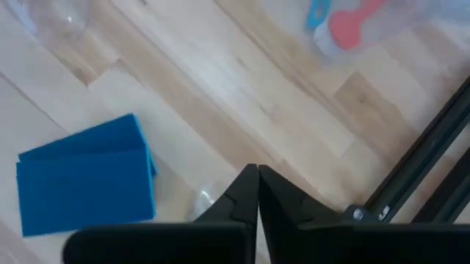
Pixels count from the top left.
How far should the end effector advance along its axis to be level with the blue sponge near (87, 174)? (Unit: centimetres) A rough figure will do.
9 cm
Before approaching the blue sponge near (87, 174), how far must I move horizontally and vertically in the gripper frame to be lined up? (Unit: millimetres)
left 141 mm, then down 51 mm
